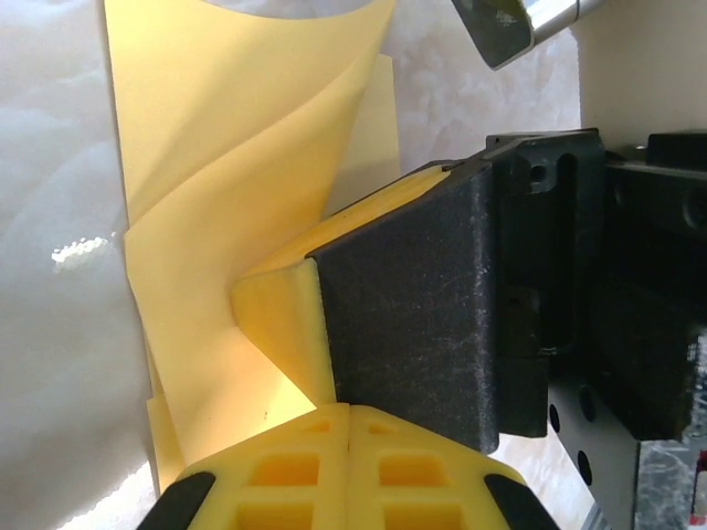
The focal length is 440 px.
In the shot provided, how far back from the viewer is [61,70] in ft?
0.30

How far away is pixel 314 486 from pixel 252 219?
0.254 feet

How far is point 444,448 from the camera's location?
7.1 cm

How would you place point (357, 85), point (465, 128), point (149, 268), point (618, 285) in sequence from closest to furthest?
point (618, 285)
point (149, 268)
point (357, 85)
point (465, 128)

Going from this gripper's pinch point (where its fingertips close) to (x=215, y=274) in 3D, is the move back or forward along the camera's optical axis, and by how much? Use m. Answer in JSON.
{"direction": "forward", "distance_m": 0.020}

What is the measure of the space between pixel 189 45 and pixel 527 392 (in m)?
0.11

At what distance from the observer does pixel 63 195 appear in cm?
9.1

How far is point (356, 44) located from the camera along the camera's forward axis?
0.14 metres

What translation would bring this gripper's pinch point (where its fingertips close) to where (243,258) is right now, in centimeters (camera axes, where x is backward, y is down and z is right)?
(-2.6, -3.7, -2.9)

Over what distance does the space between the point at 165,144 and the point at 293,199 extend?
0.127 ft

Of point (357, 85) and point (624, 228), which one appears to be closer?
point (624, 228)

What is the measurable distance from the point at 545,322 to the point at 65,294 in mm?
99

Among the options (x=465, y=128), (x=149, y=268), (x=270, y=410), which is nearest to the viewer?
(x=149, y=268)

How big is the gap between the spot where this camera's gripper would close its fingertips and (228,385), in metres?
0.04

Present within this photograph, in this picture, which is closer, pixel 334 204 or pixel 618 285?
pixel 618 285

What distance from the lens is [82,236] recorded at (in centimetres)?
9.4

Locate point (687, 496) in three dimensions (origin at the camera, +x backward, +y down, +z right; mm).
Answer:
(-66, 35, 52)

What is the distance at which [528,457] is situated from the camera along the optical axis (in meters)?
0.22

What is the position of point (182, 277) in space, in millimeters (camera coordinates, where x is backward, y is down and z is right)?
(-108, 2, -41)

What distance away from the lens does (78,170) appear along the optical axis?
0.09m

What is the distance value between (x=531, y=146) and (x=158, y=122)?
84mm

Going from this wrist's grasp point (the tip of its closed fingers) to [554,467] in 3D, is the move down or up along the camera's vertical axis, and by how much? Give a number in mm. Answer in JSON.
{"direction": "down", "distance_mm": 78}

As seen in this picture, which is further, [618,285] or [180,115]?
[180,115]

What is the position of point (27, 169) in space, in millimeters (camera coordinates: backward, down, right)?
(-87, -20, -65)

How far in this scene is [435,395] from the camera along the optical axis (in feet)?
0.28

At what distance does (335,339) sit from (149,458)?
59 millimetres

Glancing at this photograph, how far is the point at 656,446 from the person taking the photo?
0.210ft
